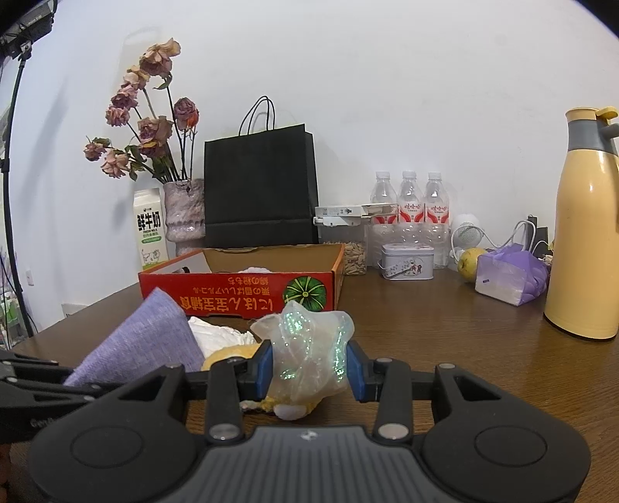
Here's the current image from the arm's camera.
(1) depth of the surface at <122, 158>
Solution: 52.0 centimetres
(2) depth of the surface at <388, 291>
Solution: 49.5 centimetres
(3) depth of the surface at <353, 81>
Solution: 57.9 centimetres
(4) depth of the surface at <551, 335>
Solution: 27.5 centimetres
